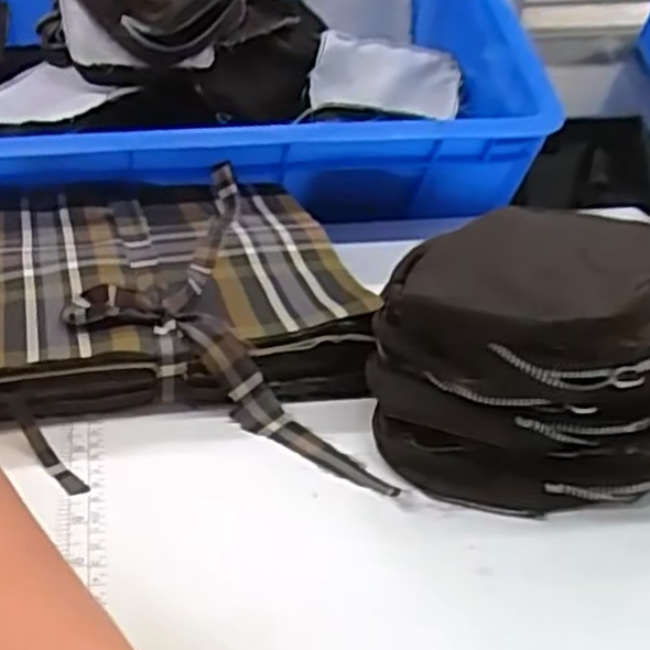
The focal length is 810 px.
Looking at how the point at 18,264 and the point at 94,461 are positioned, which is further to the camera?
the point at 18,264

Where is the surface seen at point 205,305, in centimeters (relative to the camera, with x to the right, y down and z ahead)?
(-6.7, -1.1, 44.6)

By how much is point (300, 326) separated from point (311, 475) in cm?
8.5

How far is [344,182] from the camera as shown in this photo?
25.17 inches

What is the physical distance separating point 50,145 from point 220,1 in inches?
7.39

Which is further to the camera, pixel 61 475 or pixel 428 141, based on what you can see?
pixel 428 141

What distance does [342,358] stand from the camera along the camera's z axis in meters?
0.447

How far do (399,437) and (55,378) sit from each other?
0.174 meters

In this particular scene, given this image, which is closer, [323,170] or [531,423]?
[531,423]

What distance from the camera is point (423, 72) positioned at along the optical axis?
755 millimetres

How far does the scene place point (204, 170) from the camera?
588mm

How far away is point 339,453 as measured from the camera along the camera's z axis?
0.413 metres

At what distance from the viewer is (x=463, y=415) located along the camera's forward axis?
40.3 centimetres

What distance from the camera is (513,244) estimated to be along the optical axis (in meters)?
0.427

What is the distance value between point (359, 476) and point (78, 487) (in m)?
0.134

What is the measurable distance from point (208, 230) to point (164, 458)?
18.8 centimetres

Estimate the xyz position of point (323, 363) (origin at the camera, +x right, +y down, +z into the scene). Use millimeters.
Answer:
(-3, 21, 445)

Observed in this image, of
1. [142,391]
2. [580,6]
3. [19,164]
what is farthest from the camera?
[580,6]

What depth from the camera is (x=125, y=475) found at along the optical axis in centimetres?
38.1

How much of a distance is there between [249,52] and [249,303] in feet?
0.994

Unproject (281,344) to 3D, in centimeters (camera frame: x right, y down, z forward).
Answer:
(-2.4, 1.0, 43.4)

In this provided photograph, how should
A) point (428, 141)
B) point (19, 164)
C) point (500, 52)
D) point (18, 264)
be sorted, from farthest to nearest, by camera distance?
point (500, 52) > point (428, 141) > point (19, 164) > point (18, 264)

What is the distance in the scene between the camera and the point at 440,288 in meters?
0.402
